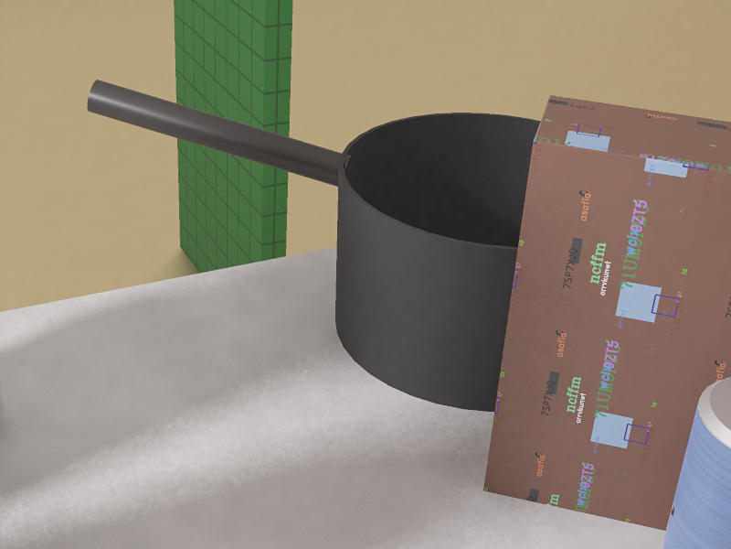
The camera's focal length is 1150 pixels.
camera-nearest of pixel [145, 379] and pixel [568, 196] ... pixel [568, 196]
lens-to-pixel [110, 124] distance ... 2.69m
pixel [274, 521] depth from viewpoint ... 0.61m
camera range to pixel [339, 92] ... 2.95m
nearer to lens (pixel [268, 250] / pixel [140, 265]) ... pixel [268, 250]
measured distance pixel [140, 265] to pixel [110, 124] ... 0.67m
